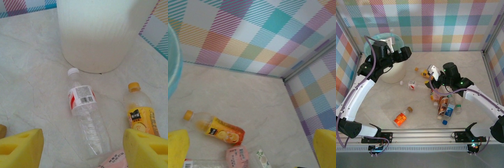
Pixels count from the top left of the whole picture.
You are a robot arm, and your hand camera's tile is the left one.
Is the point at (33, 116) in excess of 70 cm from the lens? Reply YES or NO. NO
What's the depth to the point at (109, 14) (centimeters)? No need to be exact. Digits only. 26
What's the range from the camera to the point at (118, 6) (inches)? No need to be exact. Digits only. 10
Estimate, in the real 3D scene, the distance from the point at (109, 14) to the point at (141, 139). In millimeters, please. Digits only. 249
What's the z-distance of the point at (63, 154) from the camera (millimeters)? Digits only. 300
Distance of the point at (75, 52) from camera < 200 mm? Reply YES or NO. NO
